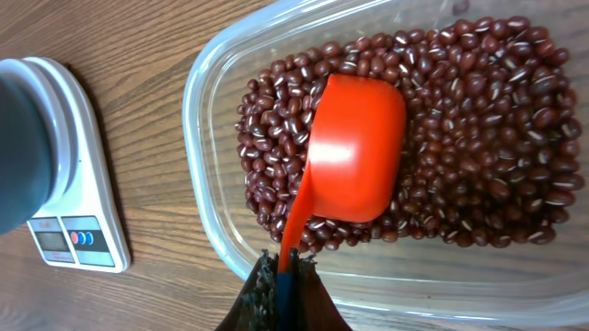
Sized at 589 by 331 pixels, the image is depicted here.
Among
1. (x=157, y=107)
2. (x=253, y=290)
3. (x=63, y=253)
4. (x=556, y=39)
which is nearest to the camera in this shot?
(x=253, y=290)

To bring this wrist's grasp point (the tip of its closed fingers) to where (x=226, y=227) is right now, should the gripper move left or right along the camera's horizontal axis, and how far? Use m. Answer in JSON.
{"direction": "left", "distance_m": 0.051}

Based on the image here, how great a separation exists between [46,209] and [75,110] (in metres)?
0.128

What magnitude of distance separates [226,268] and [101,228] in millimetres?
133

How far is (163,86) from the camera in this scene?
0.242m

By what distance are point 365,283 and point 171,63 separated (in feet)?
0.702

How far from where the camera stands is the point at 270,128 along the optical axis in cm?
14.1

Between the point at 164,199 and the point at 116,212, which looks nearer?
the point at 164,199

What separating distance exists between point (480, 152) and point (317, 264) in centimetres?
12.4

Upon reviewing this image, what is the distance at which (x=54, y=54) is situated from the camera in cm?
30.5

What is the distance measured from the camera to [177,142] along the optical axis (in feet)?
0.799

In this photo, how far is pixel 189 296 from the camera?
267mm

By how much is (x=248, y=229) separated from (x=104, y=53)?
209 millimetres

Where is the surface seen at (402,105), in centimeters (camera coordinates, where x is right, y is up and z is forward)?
(4.3, 2.3, 11.7)

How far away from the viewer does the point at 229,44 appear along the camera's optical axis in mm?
118

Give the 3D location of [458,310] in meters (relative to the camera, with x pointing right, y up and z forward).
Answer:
(0.092, -0.081, 0.164)

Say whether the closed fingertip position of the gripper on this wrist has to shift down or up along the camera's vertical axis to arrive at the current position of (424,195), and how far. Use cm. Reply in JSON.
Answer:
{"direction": "up", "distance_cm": 2.2}

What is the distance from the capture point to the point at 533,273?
0.146 metres

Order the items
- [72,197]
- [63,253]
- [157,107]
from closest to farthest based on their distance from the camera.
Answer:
[157,107] → [72,197] → [63,253]

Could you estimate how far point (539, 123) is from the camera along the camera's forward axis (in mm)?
104

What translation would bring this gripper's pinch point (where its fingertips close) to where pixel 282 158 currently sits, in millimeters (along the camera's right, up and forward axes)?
(-5, 37, 44)

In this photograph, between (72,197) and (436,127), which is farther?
(72,197)

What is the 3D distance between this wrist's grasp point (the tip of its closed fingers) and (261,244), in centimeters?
12.9

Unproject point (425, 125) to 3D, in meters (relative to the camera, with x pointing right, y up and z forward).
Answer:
(0.055, 0.016, 0.123)

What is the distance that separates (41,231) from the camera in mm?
334

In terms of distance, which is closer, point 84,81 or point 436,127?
point 436,127

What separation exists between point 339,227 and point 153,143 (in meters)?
0.193
